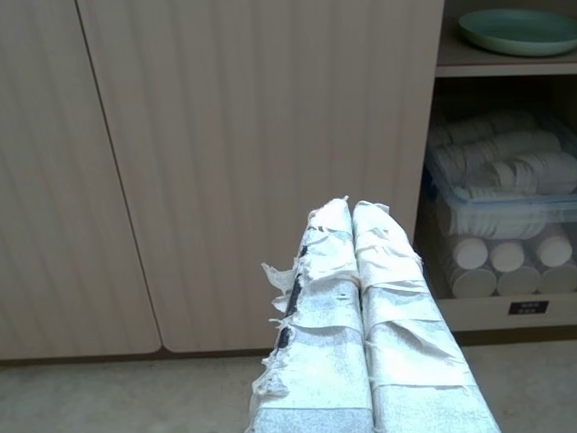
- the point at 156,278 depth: 853 millimeters.
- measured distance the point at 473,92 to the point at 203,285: 773 millimeters.
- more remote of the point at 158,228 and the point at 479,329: The point at 479,329.
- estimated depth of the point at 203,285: 866 millimeters.
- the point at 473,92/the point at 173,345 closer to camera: The point at 173,345.
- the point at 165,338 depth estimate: 931 millimeters.
